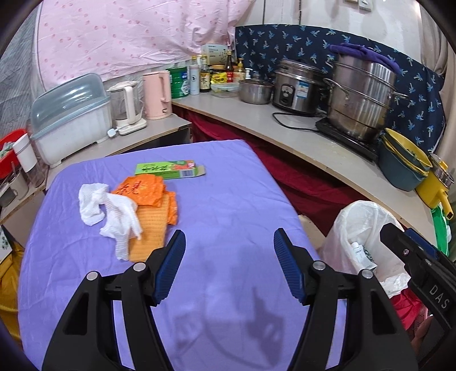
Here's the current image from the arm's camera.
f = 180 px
the crumpled white tissue seen at 110,212 to the purple-covered counter seen at 228,205 straight line	24 centimeters
breadth of the flat green carton seen at 170,170	4 centimeters
deeper of the crumpled white tissue seen at 110,212 and the flat green carton seen at 170,170	the flat green carton
